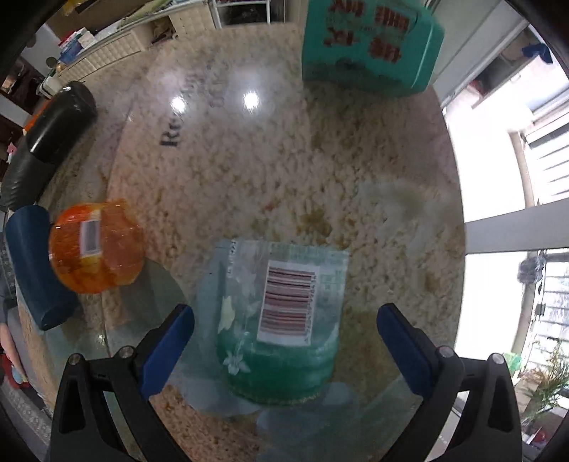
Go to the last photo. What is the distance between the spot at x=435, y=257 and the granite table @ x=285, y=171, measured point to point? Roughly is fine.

~136 mm

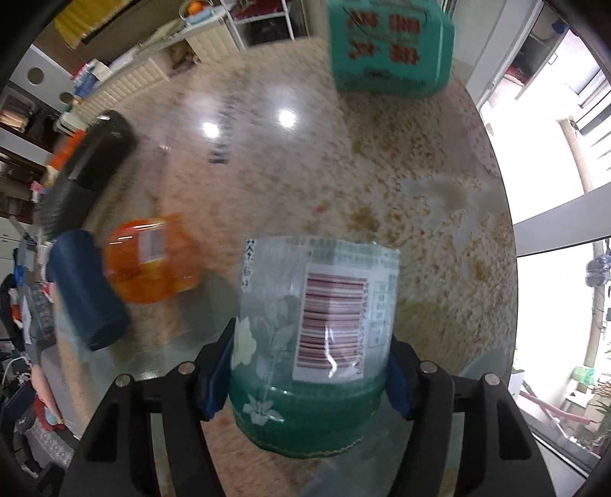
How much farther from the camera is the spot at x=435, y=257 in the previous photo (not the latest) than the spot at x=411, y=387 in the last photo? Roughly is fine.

79 mm

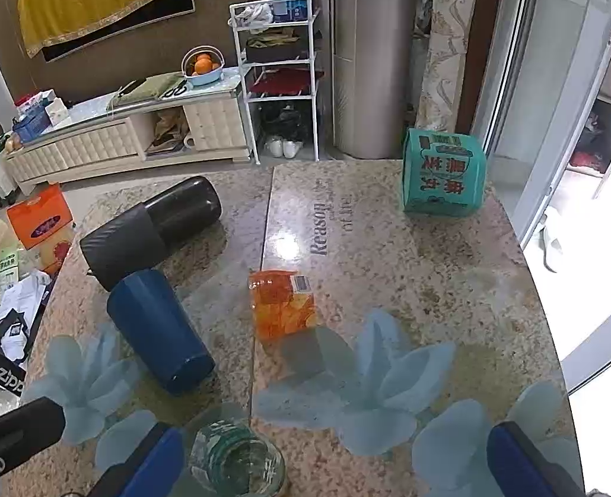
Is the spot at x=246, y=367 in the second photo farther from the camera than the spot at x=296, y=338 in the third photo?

no

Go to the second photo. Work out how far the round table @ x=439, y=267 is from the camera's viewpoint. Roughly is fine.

~165 mm

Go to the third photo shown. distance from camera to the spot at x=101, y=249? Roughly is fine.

~377 mm

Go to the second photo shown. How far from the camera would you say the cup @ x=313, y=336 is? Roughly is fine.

~71 mm

